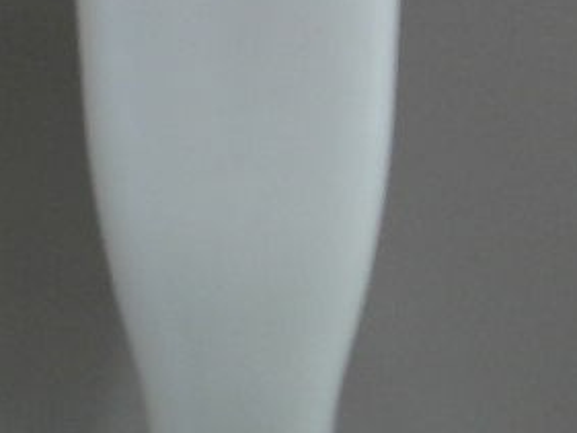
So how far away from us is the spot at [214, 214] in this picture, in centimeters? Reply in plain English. The distance from the camera to the spot at [214, 214] comes out to 15.3 cm.
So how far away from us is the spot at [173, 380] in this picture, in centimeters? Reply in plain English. The distance from the camera to the spot at [173, 380] comes out to 16.4 cm.
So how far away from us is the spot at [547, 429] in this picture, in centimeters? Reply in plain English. The distance from the camera to the spot at [547, 429] comes out to 32.2 cm.
